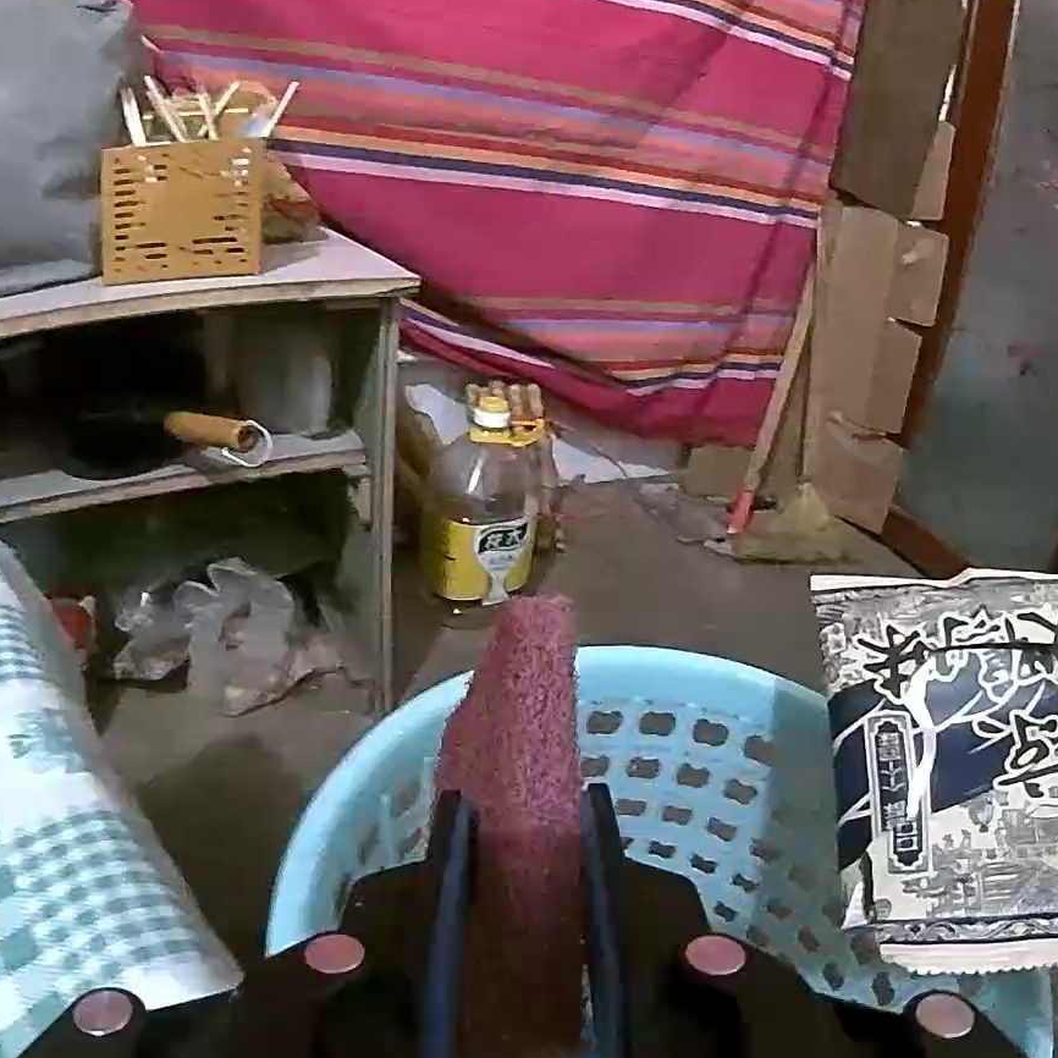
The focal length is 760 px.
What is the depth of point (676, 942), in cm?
8.1
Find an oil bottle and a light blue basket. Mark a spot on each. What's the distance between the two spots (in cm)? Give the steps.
Oil bottle: at (484, 497), depth ≈ 104.5 cm
Light blue basket: at (707, 751), depth ≈ 31.3 cm
Gap in the image plane ≈ 26.9 cm
Depth gap = 104.5 − 31.3 = 73.2 cm
Distance = √(gap in the image plane² + depth gap²) = √(26.9² + 73.2²) = 78.0 cm
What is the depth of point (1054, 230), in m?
0.994
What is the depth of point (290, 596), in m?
0.904
